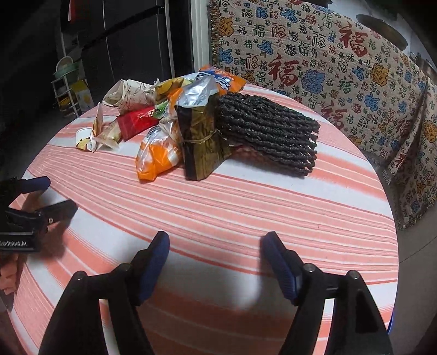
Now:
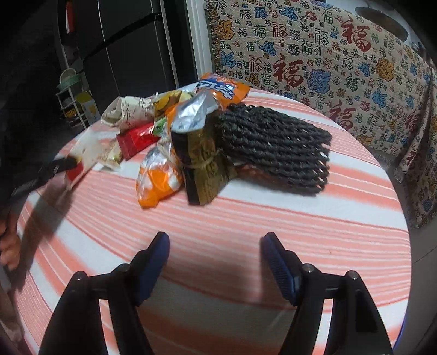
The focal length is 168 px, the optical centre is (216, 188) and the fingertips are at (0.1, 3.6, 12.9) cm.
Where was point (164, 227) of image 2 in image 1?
[162, 199]
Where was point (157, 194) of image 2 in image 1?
[156, 168]
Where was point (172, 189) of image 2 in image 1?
[171, 164]
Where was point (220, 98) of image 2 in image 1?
[218, 88]
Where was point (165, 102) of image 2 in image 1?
[168, 86]
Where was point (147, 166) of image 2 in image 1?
[149, 142]
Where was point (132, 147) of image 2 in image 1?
[131, 128]
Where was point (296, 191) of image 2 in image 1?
[285, 171]
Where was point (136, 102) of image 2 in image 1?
[138, 85]
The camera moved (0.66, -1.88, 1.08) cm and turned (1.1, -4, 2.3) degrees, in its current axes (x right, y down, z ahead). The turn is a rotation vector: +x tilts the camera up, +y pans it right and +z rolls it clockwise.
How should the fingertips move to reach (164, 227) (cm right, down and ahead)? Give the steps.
Match in image 1: (162, 199)
Lens distortion: too large to triangulate
Depth by eye ≈ 13.4 cm
Right of the camera ≈ -4.3 cm
Down from the camera ≈ 3.3 cm
Offset = (right, down, depth) - fingertips = (-4.3, 3.3, 13.4) - (0.1, 3.6, 12.9) = (-4.4, -0.3, 0.5) cm
Between the fingers? maybe
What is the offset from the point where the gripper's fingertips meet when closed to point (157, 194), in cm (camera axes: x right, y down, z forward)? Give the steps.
Match in image 1: (156, 168)
Lens distortion: too large to triangulate
Depth by eye ≈ 14.4 cm
Right of the camera ≈ -5.3 cm
Down from the camera ≈ 0.6 cm
Offset = (right, down, depth) - fingertips = (-5.3, 0.6, 14.4) - (0.1, 3.6, 12.9) = (-5.4, -3.0, 1.5) cm
Between the fingers? no
